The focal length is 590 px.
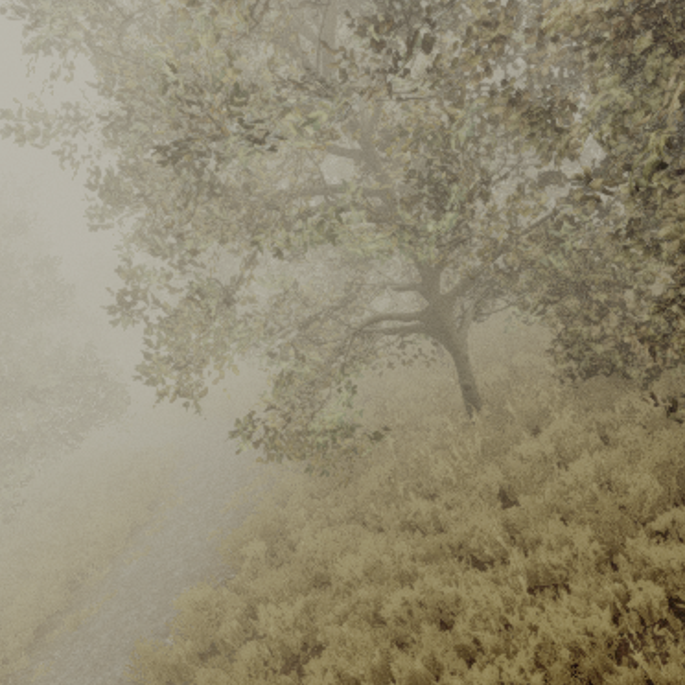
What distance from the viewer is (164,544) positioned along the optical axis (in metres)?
12.0

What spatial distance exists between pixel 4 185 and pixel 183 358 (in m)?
31.7

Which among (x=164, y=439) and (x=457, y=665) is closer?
(x=457, y=665)

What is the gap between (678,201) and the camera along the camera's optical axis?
18.2 ft

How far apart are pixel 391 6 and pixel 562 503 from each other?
227 inches

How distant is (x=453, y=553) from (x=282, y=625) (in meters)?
2.23

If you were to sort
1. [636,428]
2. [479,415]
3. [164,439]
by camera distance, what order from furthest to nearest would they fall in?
[164,439]
[479,415]
[636,428]

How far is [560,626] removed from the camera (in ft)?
16.0

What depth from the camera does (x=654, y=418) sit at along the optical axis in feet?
28.2

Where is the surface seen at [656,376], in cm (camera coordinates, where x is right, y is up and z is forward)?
(466, -54, 924)

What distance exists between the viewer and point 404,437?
11.3m

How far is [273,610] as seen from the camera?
21.8ft

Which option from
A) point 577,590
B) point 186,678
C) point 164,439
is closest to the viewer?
point 577,590

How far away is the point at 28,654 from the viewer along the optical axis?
375 inches

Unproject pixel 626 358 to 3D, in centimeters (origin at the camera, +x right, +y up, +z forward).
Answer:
(424, -26, 924)

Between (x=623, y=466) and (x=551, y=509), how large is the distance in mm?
994

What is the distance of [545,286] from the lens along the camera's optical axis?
876 centimetres

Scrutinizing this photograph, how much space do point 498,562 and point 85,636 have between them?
7.06 m

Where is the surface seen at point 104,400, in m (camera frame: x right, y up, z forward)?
(-8.86, -2.18, 21.05)

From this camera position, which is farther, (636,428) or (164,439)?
(164,439)

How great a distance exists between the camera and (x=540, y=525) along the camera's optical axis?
682 cm

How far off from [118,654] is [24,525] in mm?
10370

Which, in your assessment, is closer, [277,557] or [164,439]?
[277,557]
